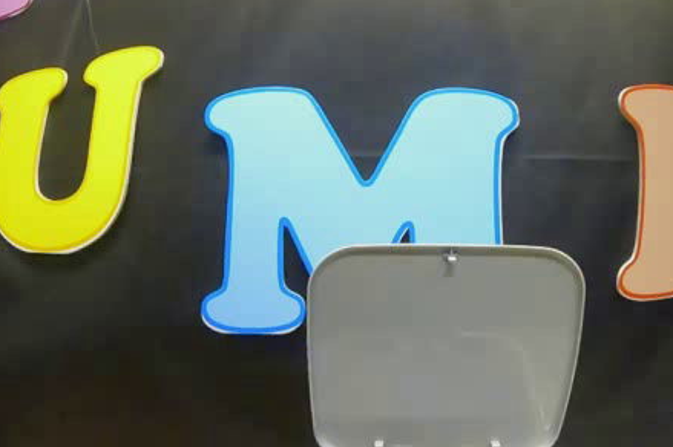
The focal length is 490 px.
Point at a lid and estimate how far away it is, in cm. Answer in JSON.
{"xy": [442, 319], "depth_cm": 31.0}
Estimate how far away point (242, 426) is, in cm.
53.5
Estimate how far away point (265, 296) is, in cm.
49.7
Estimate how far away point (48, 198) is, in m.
0.520
